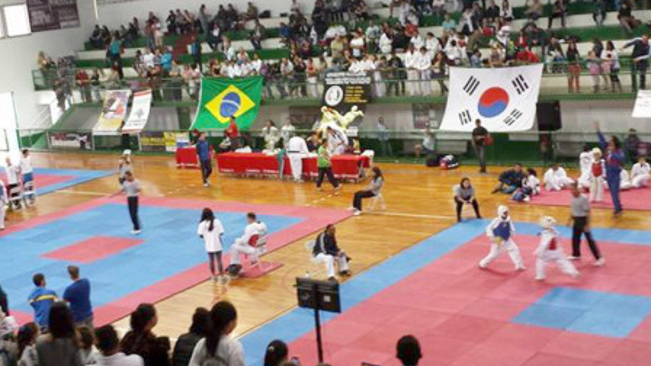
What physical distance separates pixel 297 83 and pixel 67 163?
1029 centimetres

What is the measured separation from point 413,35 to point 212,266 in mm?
15292

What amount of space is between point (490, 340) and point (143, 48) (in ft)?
103

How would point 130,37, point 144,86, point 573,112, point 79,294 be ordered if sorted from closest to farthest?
point 79,294, point 573,112, point 144,86, point 130,37

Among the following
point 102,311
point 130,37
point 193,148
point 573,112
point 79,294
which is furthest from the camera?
point 130,37

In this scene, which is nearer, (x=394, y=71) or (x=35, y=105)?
(x=394, y=71)

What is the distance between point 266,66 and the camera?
3314 cm

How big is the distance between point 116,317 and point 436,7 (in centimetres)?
1964

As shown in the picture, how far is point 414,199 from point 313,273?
5.87 meters

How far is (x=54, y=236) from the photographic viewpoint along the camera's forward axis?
2291 centimetres

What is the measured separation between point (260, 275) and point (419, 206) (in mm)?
5621

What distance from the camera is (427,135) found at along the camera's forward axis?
90.0ft

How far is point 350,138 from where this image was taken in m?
28.8

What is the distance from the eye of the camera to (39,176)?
3228 cm

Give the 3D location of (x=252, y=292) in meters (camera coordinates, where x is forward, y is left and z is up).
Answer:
(16.88, 1.38, -2.06)

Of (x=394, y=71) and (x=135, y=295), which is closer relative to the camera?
(x=135, y=295)

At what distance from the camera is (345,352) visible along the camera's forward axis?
44.7 feet

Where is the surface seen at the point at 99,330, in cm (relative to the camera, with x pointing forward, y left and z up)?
(677, 171, -111)

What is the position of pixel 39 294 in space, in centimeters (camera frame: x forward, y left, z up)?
(1223, 392, -152)

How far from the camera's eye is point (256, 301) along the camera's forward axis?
16.3m

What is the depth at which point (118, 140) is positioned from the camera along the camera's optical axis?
37.0 meters

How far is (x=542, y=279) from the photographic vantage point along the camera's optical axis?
1590cm

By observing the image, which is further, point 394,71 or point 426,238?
point 394,71
